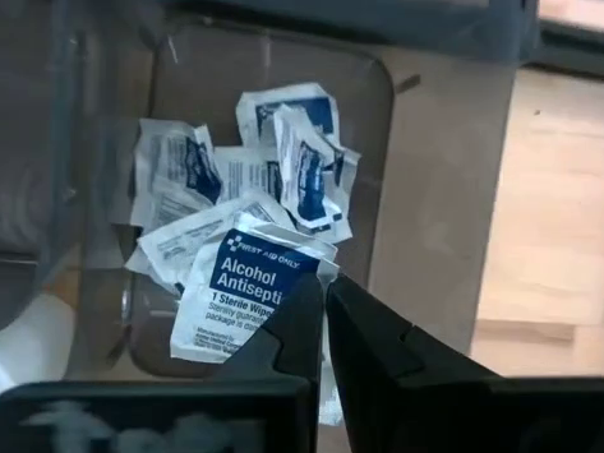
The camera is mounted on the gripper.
farther from camera: the point at (419, 107) than the point at (368, 433)? Write 1 for yes and 0 for no.
1
how far away is the point at (451, 146) from the camera in this shot
Somewhere near 22.5cm.
how far away is the point at (439, 46) from the camera in this shot
Looks like 21.8cm.
